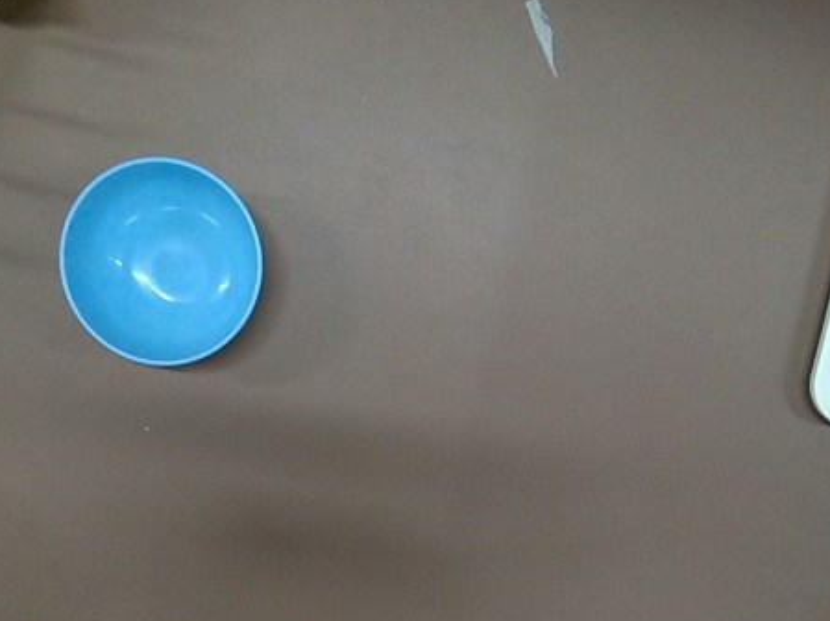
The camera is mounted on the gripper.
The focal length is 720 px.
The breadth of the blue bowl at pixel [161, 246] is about 13.4 centimeters.
